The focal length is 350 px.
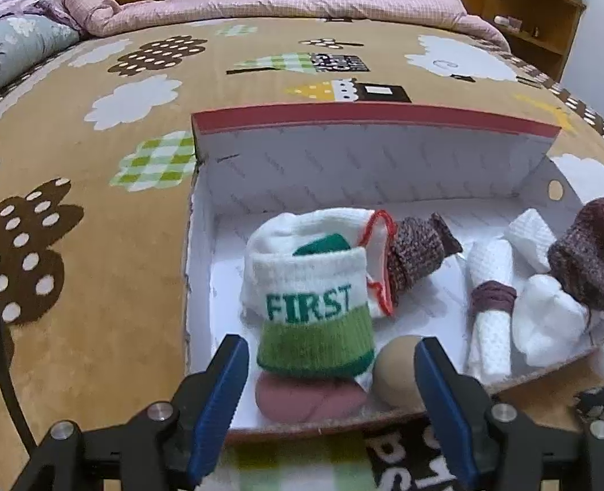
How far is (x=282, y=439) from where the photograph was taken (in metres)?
0.16

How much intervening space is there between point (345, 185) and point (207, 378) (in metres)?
0.19

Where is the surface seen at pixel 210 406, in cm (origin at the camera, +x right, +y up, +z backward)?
(-2.4, -4.1, -8.1)

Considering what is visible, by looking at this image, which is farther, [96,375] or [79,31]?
[79,31]

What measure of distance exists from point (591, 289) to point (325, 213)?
0.587 feet

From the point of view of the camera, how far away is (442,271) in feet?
0.76

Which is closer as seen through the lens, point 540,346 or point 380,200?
point 540,346

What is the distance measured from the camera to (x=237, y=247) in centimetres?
24.2

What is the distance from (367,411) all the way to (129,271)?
0.599 feet

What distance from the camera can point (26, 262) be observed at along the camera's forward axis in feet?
0.79

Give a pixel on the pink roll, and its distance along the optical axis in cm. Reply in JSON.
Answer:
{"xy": [306, 397], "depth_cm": 14.6}

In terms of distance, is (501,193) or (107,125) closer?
(501,193)

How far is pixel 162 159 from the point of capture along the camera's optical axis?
34.2 centimetres

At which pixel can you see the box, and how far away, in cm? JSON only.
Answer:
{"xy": [372, 127], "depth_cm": 21.5}

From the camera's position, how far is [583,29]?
46.95 inches

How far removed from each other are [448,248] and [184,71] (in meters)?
0.55

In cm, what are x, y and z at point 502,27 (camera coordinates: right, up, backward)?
(116.9, 132.6, -154.5)

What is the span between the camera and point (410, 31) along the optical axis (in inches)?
31.14

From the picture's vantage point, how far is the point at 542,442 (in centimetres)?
5.9
